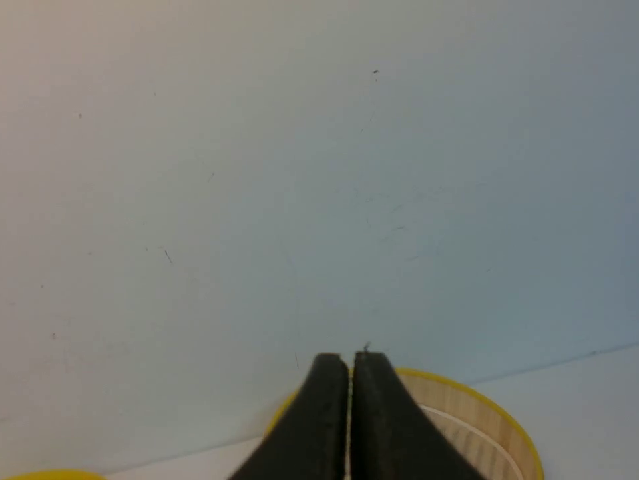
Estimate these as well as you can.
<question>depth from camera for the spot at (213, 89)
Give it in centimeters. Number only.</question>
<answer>50.5</answer>
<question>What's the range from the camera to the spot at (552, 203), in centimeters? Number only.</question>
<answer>71.4</answer>
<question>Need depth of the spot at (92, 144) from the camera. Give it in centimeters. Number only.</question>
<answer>48.6</answer>
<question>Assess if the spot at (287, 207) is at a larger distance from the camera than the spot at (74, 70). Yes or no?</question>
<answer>Yes.</answer>
